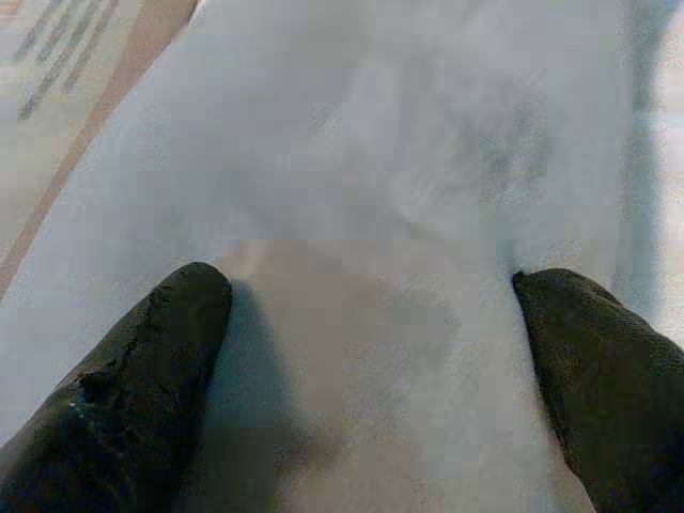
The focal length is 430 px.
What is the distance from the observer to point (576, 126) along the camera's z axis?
0.379 feet

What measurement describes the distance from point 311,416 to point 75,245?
0.079 meters

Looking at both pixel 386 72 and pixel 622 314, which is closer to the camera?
pixel 622 314

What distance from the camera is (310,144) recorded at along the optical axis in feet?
0.388

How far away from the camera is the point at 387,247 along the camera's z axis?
103 mm

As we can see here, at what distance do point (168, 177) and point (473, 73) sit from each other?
0.291 feet

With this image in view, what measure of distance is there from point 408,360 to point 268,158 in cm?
6.5

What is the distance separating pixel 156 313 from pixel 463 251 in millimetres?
67

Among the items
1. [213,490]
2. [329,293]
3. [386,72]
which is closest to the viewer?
[213,490]

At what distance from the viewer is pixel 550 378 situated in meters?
0.083

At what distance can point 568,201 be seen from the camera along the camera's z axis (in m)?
0.109

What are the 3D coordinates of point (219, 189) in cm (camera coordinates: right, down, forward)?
(-3.3, -1.7, 11.5)

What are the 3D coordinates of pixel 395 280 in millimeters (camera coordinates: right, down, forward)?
(12, 6, 98)

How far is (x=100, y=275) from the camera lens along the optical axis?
10.9cm

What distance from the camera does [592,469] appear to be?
0.233ft

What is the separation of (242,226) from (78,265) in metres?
0.044

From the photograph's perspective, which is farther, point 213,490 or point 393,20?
point 393,20

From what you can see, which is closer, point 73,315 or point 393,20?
point 73,315

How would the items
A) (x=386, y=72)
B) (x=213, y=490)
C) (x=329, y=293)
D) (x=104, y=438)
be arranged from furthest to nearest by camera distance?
1. (x=386, y=72)
2. (x=329, y=293)
3. (x=213, y=490)
4. (x=104, y=438)

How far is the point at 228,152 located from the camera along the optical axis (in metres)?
0.119

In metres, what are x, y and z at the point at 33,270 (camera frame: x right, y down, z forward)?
(-0.081, 0.004, 0.113)

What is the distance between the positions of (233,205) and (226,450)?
0.060 m

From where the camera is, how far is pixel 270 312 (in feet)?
0.322
